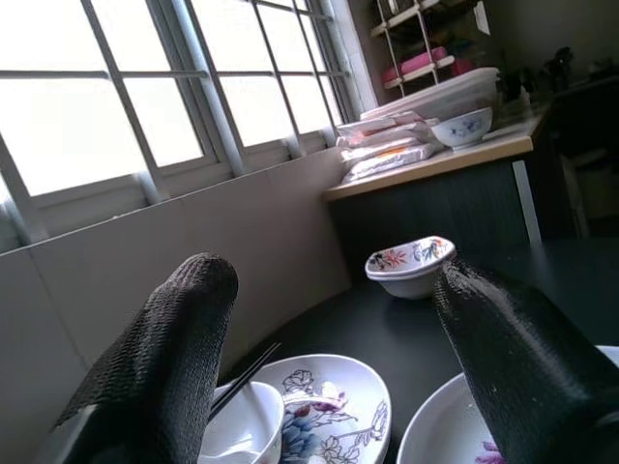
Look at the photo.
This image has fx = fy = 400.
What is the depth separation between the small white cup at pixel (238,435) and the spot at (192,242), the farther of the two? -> About 200 mm.
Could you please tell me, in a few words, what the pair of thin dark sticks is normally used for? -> Picking up food
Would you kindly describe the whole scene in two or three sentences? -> Two black gripper fingers reach over a dark table set with white dishes, some of them decorated with floral patterns. A row of bright windows with bars runs along the wall on the left. Behind the table, a counter holds packages, a bowl and a plastic container, with a shelf above it.
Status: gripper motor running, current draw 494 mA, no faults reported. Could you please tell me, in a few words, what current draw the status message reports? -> 494 mA
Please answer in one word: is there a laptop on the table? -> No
